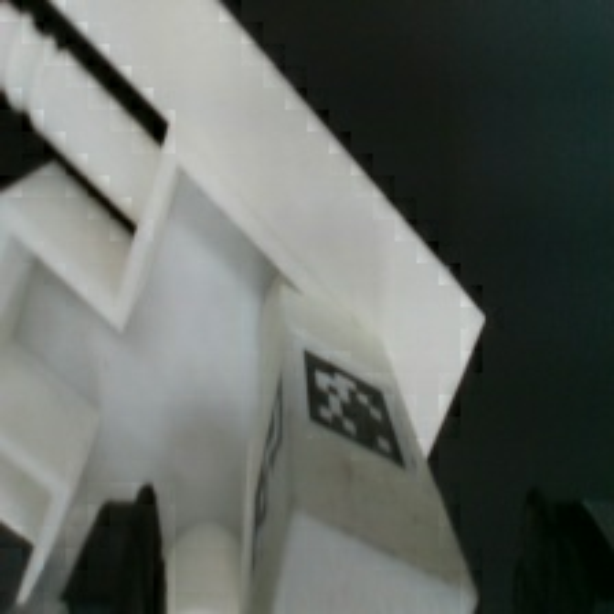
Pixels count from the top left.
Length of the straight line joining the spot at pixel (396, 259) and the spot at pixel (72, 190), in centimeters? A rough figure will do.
10 centimeters

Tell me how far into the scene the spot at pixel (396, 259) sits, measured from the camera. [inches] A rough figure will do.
5 inches

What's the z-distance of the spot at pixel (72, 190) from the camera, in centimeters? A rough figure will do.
14 centimeters

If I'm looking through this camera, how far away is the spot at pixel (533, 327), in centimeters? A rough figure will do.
17 centimeters

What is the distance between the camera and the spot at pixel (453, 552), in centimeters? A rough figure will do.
7 centimeters

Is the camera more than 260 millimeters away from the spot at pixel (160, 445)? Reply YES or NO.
NO

